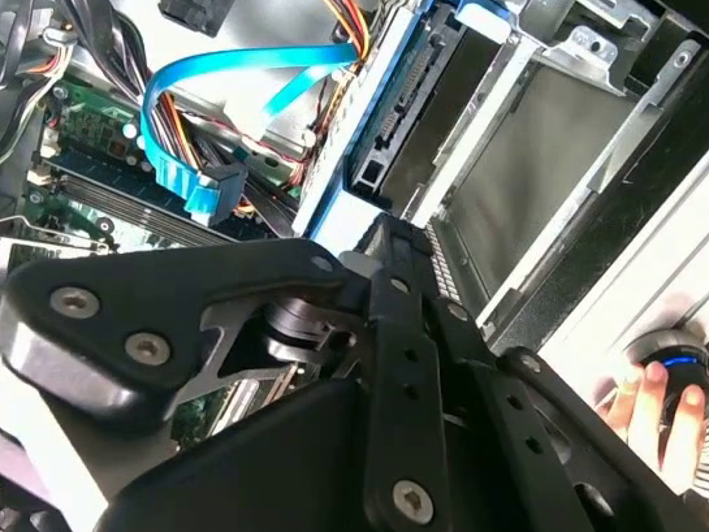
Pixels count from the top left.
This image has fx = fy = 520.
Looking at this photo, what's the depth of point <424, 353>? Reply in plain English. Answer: Along the camera's viewing axis, point <424, 353> is 9.3 centimetres out.
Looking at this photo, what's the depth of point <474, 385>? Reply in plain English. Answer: Along the camera's viewing axis, point <474, 385> is 9.6 centimetres out.
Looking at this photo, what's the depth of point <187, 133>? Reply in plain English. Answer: Along the camera's viewing axis, point <187, 133> is 26.3 centimetres out.
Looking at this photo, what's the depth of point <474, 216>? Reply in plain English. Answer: Along the camera's viewing axis, point <474, 216> is 30.4 centimetres out.
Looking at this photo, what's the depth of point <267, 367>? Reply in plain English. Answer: Along the camera's viewing axis, point <267, 367> is 10.4 centimetres out.
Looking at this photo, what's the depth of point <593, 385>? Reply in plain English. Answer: Along the camera's viewing axis, point <593, 385> is 44.6 centimetres out.
